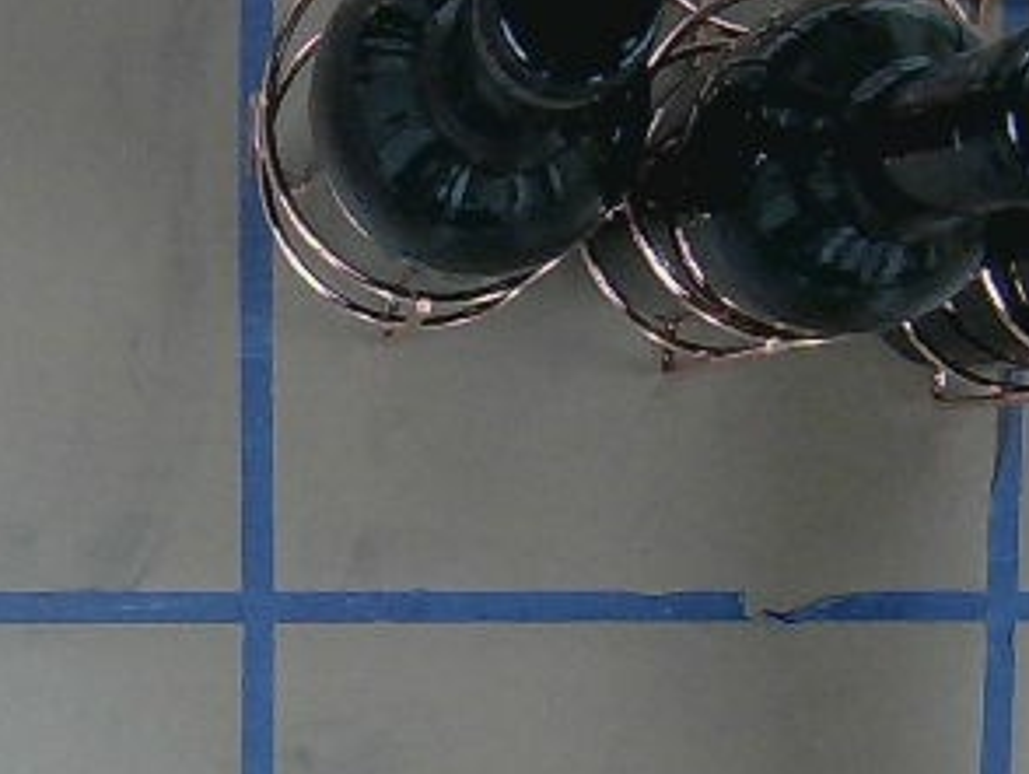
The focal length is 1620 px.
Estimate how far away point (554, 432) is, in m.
0.503
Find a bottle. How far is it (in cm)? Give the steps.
Position in the image: (838, 169)
Edge pixels: (806, 9), (979, 256)
Size in the image = √((979 - 806)² + (256 - 9)²) = 302 px
Actual size ≈ 6.4 cm
Depth = focal length · actual size / size in the image = 1620 · 6.4 / 302 = 34.3 cm
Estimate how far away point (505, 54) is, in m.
0.247
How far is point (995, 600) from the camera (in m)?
0.518
